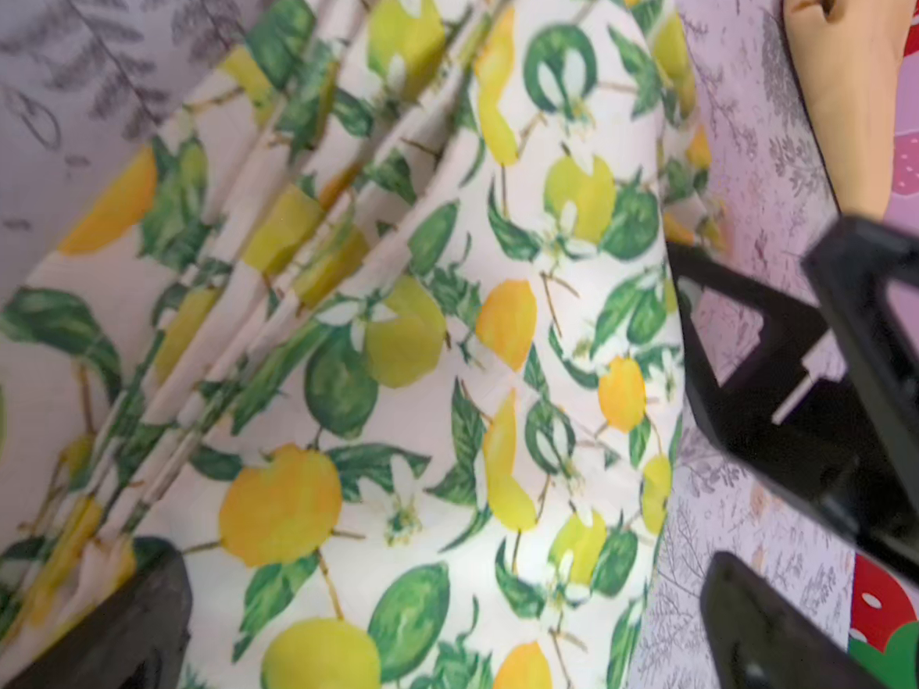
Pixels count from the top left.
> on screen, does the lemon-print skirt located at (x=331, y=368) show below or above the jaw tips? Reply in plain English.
In the photo, the lemon-print skirt located at (x=331, y=368) is above the jaw tips.
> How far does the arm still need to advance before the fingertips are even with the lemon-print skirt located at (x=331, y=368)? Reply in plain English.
The axial distance from the jaws to the lemon-print skirt located at (x=331, y=368) is 20mm.
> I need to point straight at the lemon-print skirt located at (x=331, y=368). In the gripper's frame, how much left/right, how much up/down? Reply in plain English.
Aligning the claw with the lemon-print skirt located at (x=331, y=368) in the tool frame takes 23mm left and 27mm up.
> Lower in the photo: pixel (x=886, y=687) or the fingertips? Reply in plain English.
In the photo, pixel (x=886, y=687) appears lower than the fingertips.
